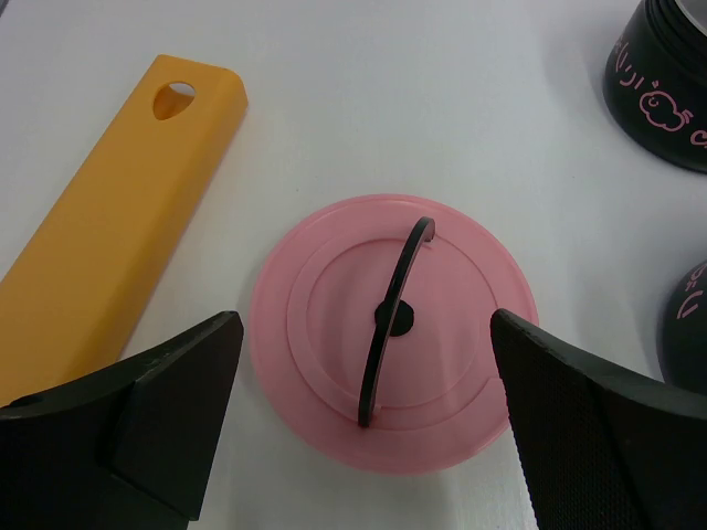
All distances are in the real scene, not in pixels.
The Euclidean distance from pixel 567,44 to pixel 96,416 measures 0.330 m.
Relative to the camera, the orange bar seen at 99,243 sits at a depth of 0.182 m.
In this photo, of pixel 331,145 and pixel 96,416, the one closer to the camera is pixel 96,416.
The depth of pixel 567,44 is 0.285 m.
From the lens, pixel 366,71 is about 0.268 m away.
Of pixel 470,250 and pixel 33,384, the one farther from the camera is pixel 470,250.
